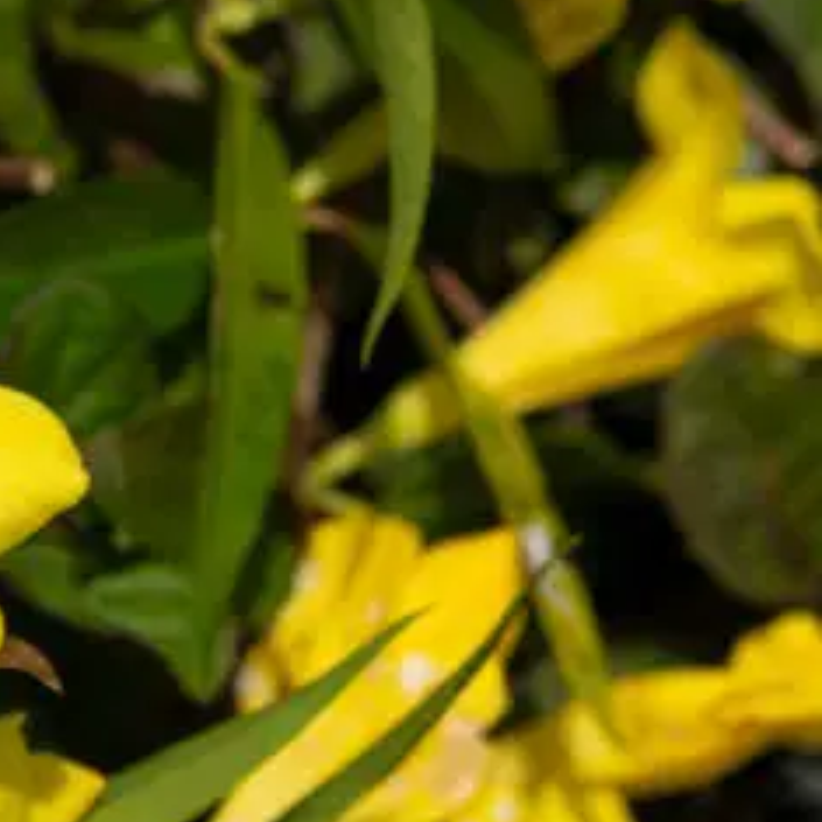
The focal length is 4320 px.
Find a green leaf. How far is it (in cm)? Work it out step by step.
Location: (250, 344)
Edges: (208, 645), (250, 85)
Apparent size = sqrt((250 - 208)^2 + (645 - 85)^2) = 562 px
True size: about 3.8 cm
Distance from the camera = focal length * true size / apparent size = 4320 * 3.8 / 562 = 29.2 cm
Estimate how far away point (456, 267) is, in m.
0.343
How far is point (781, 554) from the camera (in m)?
0.333
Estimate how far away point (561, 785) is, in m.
0.317
